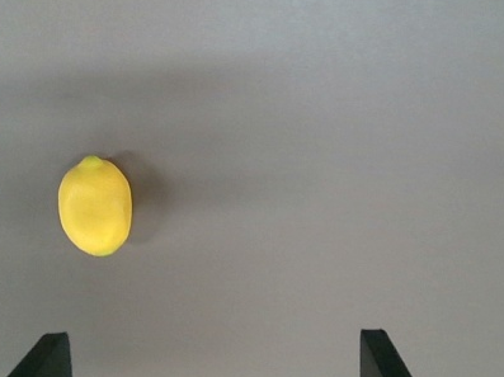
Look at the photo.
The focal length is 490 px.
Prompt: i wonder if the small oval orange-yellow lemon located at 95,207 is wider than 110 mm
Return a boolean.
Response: false

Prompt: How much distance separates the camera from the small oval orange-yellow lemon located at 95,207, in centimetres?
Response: roughly 41.8 cm

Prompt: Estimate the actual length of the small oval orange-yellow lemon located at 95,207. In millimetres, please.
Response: roughly 88 mm

